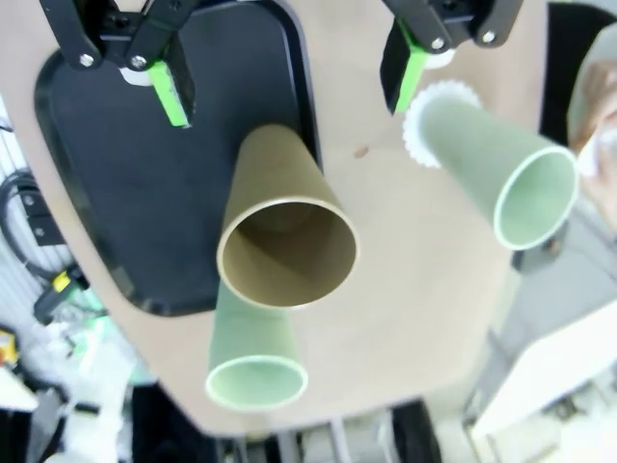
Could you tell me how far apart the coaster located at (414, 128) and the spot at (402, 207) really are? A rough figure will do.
10 centimeters
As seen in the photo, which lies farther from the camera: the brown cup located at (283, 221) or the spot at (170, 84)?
the brown cup located at (283, 221)
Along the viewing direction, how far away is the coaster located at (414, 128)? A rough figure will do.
34 centimeters
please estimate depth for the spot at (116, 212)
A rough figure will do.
34 centimeters
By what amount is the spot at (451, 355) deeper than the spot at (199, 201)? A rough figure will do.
26 centimeters
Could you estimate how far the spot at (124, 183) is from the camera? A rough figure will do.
32 centimeters
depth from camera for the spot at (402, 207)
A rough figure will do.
40 centimeters
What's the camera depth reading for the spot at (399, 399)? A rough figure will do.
68 centimeters
